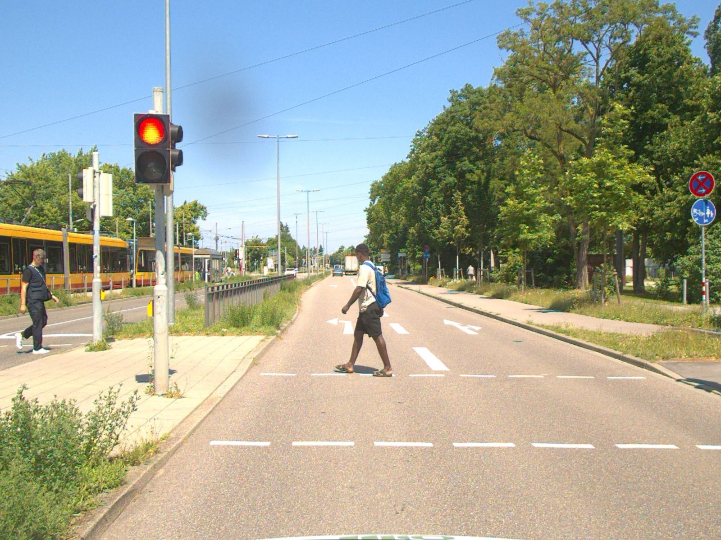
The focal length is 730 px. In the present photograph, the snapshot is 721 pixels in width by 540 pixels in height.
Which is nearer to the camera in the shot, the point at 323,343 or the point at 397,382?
the point at 397,382

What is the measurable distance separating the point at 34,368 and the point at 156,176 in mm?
4551

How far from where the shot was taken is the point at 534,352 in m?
13.1

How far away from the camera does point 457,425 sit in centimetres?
708

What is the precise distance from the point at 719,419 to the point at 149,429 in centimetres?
565

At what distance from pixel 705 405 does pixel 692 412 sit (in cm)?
46

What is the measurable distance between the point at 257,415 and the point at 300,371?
10.4 feet

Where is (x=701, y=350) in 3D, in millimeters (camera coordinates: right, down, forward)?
(5458, 1233, 11661)

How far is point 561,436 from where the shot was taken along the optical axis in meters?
6.62

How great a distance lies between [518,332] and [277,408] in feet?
33.8

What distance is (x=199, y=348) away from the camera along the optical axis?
12506 mm

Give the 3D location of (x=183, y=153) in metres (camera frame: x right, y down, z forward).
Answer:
(-2.08, -1.30, 8.50)

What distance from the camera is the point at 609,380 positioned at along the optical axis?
10.0 m

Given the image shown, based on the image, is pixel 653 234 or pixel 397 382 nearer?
pixel 397 382

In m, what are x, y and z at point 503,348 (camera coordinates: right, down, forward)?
(2.67, 1.41, 13.61)

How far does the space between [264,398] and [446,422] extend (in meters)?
2.38

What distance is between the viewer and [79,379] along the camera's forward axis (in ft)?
30.2

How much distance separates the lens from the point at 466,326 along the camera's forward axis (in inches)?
732

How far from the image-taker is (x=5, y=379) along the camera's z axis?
9.37m

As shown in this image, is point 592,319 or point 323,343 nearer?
point 323,343

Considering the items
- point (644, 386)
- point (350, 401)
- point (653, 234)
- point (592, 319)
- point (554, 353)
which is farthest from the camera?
point (653, 234)

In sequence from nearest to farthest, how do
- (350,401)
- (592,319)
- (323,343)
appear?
(350,401), (323,343), (592,319)

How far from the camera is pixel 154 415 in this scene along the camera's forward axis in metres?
7.09
